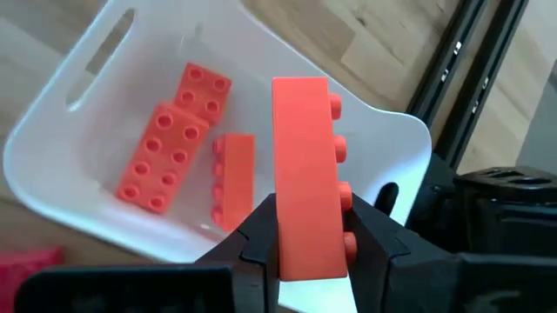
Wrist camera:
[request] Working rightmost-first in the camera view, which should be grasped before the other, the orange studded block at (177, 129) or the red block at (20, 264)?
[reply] the orange studded block
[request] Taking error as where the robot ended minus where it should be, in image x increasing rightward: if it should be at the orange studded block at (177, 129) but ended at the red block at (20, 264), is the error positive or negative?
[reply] negative
